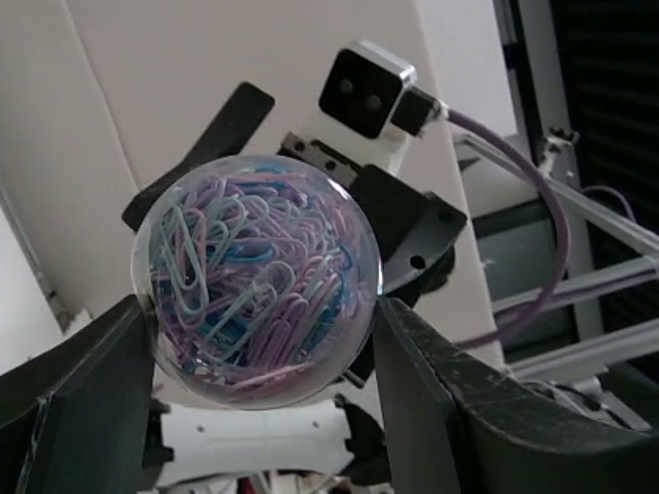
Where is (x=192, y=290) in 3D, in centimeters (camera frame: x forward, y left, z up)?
(12.9, 2.9, -0.9)

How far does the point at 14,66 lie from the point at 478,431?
793 mm

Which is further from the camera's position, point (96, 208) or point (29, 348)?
point (96, 208)

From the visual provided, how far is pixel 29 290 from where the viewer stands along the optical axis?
2.339ft

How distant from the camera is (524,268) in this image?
397.8 cm

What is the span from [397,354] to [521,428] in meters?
0.050

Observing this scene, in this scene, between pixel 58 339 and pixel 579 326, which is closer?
pixel 58 339

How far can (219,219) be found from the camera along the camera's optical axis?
0.131 m

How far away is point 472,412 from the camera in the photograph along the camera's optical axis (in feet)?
0.256

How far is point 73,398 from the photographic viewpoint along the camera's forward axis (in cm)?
8.7

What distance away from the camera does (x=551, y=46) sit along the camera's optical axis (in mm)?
3935

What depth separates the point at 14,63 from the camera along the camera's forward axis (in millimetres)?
713

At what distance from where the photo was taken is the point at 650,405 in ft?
2.948

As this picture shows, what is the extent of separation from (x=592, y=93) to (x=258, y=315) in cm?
423.9

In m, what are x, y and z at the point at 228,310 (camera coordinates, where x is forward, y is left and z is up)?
(0.128, 0.021, -0.013)

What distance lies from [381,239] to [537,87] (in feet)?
13.295

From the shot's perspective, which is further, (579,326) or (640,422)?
(579,326)

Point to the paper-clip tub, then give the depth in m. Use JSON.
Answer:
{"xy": [255, 280], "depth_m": 0.129}
